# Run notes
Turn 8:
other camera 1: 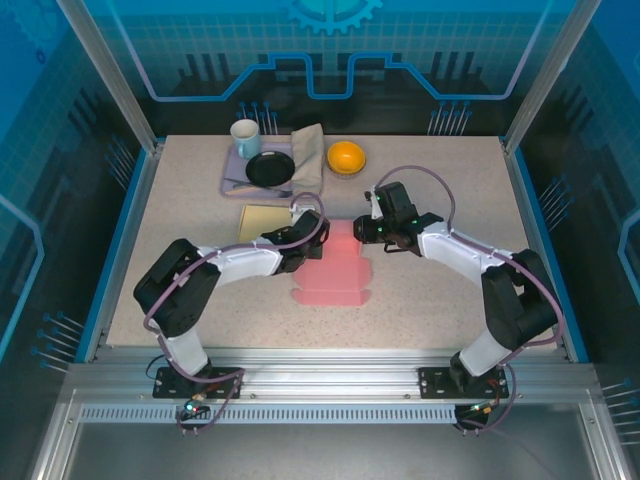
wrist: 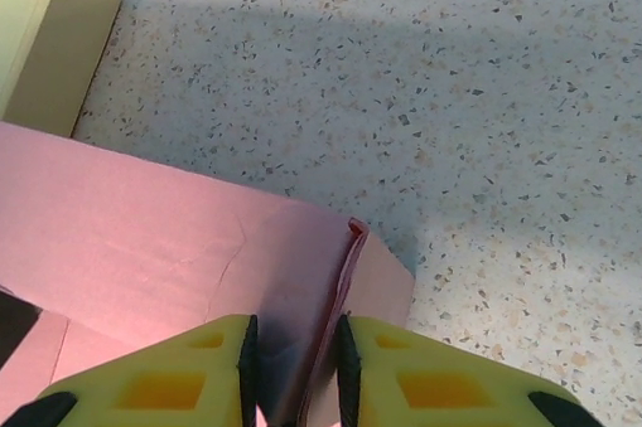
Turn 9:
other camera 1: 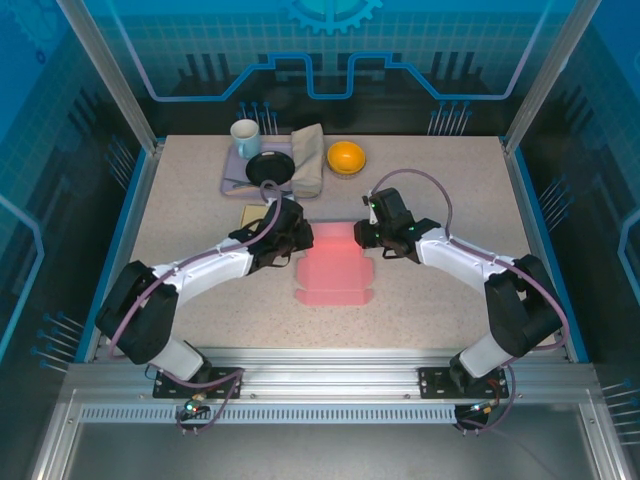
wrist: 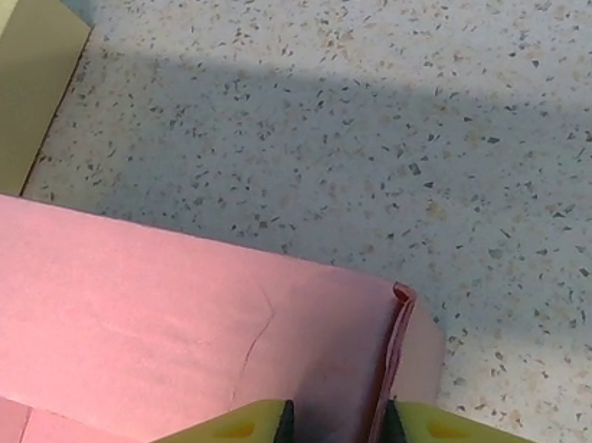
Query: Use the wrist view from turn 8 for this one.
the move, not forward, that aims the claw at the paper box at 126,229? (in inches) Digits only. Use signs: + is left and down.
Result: [+1.5, -0.5]
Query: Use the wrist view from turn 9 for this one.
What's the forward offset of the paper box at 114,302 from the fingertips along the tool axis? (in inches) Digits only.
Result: 0.8
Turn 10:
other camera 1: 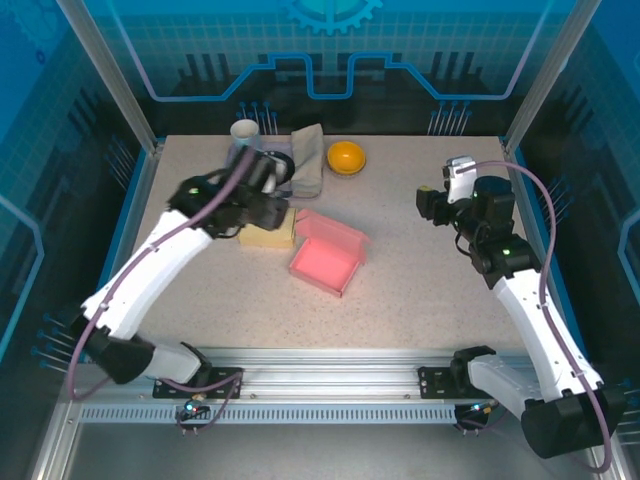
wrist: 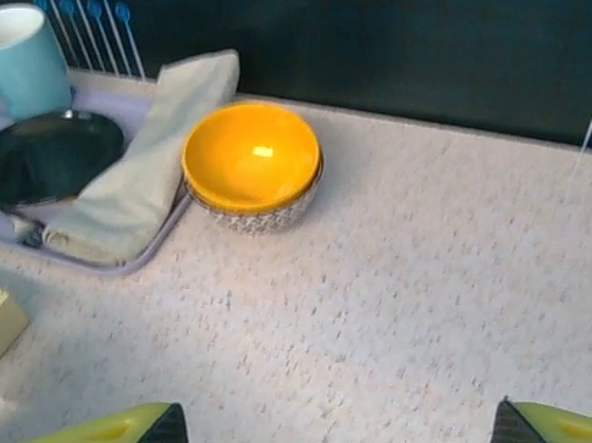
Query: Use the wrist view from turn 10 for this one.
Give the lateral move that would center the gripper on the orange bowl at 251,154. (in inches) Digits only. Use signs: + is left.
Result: +2.9
